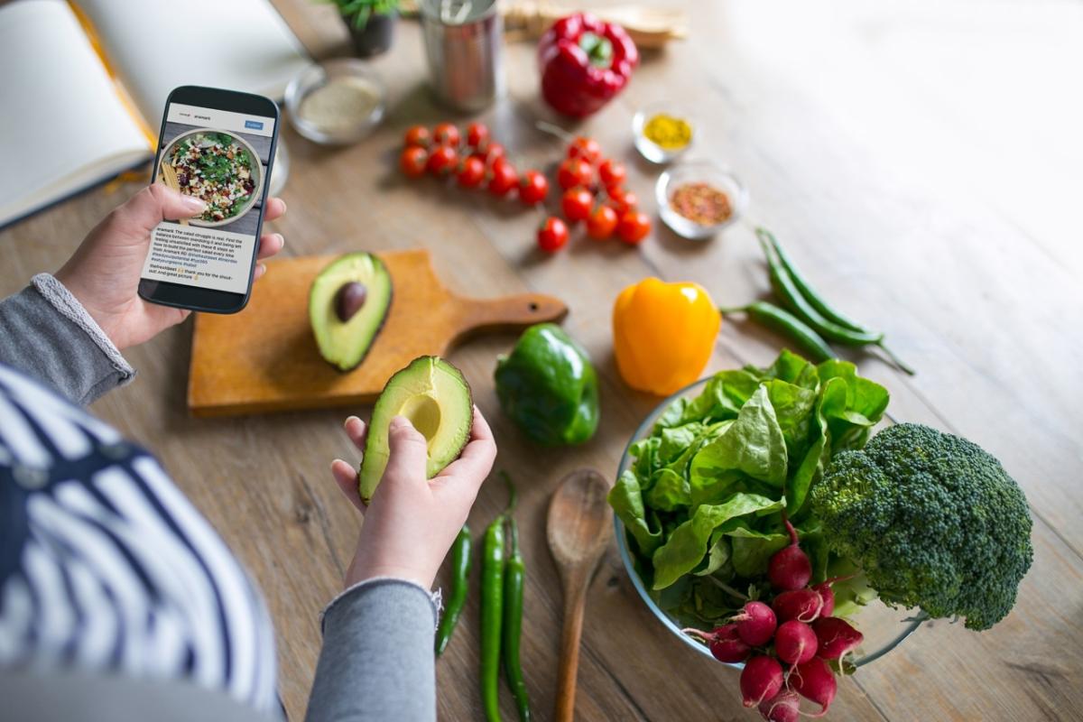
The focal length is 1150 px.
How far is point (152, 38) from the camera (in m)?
1.002
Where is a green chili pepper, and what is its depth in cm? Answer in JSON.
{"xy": [819, 299], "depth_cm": 90.1}
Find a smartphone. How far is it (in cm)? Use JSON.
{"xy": [229, 189], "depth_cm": 77.1}
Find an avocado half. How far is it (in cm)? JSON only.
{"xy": [427, 414], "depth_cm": 71.7}
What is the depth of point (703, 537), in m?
0.677
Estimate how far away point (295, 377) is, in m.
0.863
